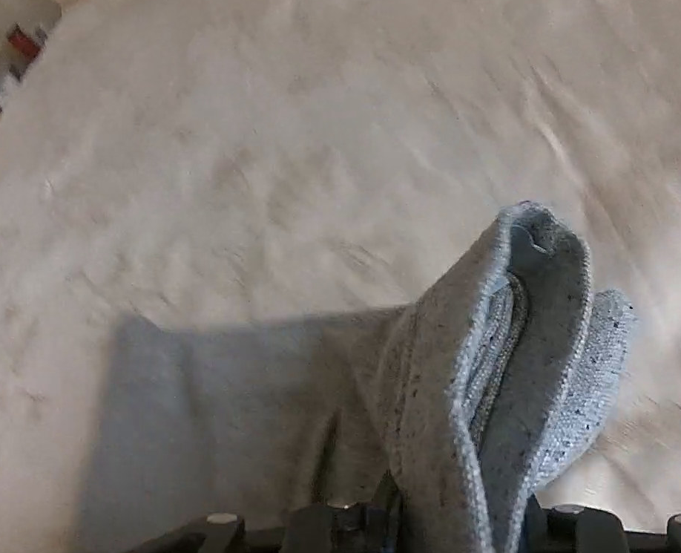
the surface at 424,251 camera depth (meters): 0.28
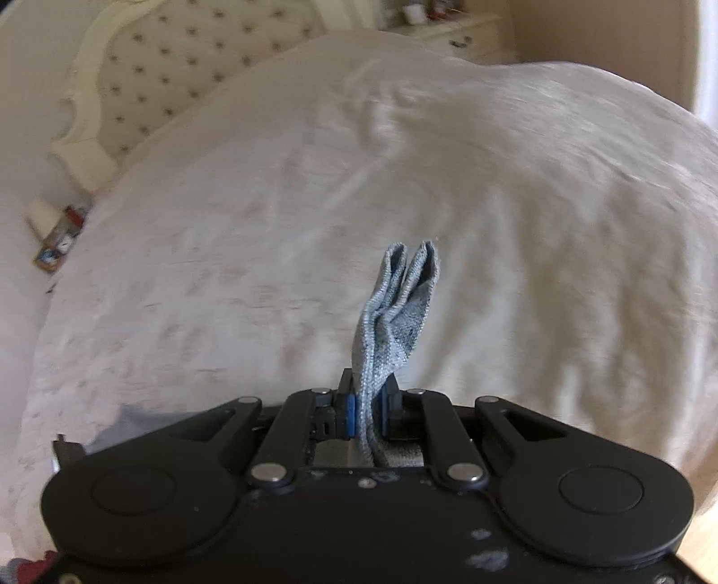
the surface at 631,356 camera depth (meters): 0.22
